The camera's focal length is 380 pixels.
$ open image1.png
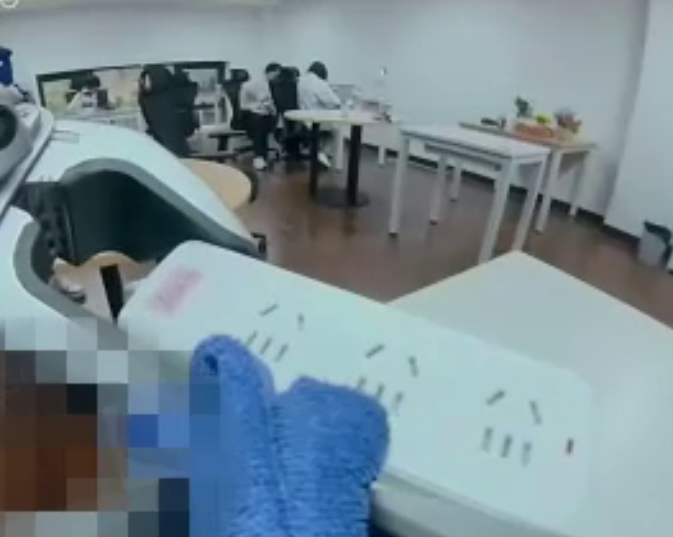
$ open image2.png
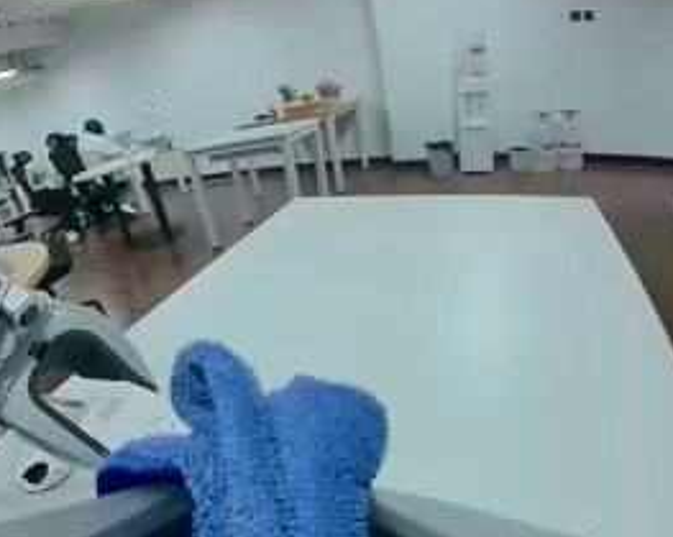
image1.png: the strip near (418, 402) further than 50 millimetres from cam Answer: yep
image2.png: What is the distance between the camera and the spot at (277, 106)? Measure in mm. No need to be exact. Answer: Close to 4075 millimetres.
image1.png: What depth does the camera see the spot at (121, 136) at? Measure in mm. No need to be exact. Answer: The depth is 153 millimetres.
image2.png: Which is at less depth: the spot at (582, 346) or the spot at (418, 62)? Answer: The spot at (582, 346).
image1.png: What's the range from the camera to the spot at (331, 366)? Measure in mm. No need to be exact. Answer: The camera is 122 millimetres from the spot at (331, 366).
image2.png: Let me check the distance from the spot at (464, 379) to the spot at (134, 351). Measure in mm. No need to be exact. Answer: It's about 279 millimetres.
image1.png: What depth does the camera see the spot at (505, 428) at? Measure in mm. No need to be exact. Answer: About 105 millimetres from the camera.
